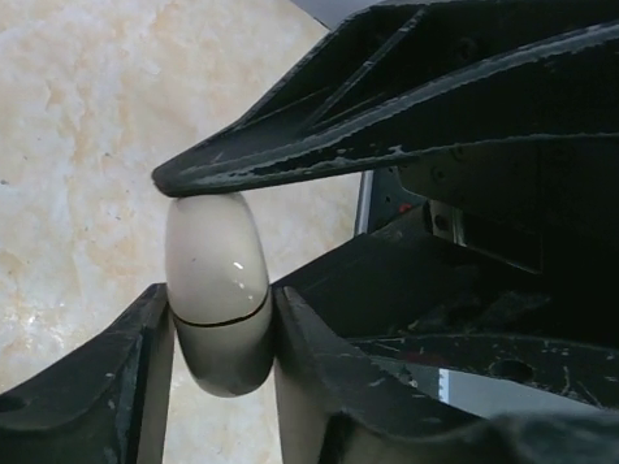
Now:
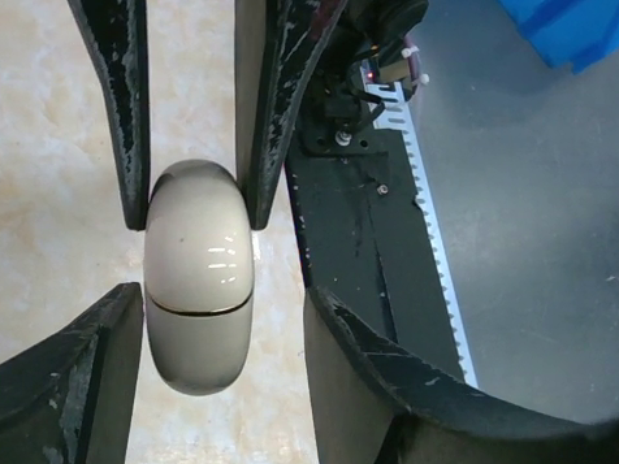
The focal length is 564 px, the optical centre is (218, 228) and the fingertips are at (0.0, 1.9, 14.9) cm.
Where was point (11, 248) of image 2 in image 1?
[113, 298]
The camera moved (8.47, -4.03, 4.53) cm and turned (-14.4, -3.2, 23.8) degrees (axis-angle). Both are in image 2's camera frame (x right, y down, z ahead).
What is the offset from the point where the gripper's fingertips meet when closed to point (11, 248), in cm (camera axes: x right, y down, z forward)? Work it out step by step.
Same point in image 1: (113, 298)
Lens distortion: small
With the camera's turn undone = (113, 298) rotated by (14.4, 3.2, -23.8) degrees = (153, 189)
Shift in x = 153 − 11 = 142 px
Pixels from centre = 153 − 218 = -65 px
Depth = (focal length × move right − pixels from centre × move ahead) ÷ shift = (564 × 8.47 − (-65) × 4.53) ÷ 142 = (4777.08 − (-294.45)) ÷ 142 = 5071.53 ÷ 142 = 35.7 cm
Right of the camera = (x − centre x) × depth ÷ focal length = (11 − 218) × 35.7 ÷ 564 = -13.1 cm
Down from the camera = (y − centre y) × depth ÷ focal length = (248 − 228) × 35.7 ÷ 564 = 1.3 cm
Offset = (right, down, depth) − fingertips = (-13.1, 1.3, 35.7) − (0.0, 1.9, 14.9) = (-13.1, -0.6, 20.8) cm
Would the fingertips close on that exact spot? no
